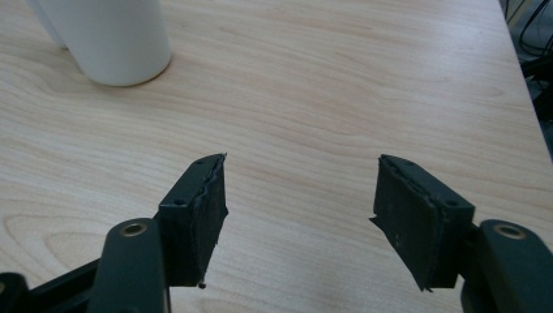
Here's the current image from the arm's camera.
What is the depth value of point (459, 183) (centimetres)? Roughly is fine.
17 cm
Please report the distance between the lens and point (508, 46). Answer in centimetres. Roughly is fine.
27 cm
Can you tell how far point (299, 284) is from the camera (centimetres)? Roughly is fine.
13 cm
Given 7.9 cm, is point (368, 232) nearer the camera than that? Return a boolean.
false
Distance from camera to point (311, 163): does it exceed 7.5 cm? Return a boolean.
true
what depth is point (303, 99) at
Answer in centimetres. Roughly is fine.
22 cm
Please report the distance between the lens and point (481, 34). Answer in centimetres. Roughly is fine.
28 cm
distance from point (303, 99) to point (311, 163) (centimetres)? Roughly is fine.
6 cm
